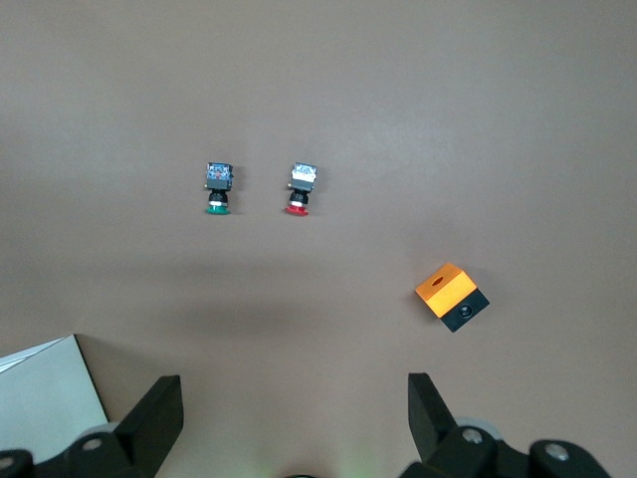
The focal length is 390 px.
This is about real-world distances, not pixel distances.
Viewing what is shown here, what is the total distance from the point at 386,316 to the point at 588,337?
1.128 feet

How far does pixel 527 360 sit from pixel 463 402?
0.130 metres

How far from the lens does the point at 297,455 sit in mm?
685

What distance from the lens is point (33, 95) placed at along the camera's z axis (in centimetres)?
61.4

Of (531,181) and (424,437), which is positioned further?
(531,181)

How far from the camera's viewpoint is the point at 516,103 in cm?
59.9

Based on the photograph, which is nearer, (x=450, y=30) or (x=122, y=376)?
(x=450, y=30)

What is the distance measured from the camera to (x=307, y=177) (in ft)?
1.951

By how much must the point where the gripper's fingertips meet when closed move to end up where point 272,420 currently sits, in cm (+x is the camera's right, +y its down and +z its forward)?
(-7.5, 25.8, 51.3)

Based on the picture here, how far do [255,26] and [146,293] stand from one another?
0.468 meters

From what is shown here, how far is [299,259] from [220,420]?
1.061 ft

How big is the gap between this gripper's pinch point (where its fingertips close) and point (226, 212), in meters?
0.482

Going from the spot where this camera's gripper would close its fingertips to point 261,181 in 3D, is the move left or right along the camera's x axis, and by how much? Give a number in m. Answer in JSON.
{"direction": "left", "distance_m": 0.086}

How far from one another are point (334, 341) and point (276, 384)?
13.0 centimetres

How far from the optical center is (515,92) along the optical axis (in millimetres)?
597

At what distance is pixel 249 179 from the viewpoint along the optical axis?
2.049 feet

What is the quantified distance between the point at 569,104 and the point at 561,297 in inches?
12.24

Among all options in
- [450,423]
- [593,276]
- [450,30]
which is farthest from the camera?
[593,276]

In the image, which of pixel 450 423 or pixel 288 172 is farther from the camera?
pixel 288 172

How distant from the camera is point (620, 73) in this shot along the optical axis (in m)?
0.589

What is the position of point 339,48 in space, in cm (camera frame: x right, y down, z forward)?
(2.9, -29.8, 59.5)

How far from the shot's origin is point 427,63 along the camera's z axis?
595mm

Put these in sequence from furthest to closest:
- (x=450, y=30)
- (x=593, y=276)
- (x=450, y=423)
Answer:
(x=593, y=276), (x=450, y=30), (x=450, y=423)

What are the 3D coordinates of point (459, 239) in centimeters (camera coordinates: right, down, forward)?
(22.6, -0.2, 62.9)

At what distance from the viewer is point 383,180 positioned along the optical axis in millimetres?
620

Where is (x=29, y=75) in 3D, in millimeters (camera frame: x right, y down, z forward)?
(-466, -264, 610)

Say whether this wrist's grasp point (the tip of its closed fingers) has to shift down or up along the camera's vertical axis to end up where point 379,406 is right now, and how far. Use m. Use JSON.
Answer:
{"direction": "down", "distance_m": 0.230}
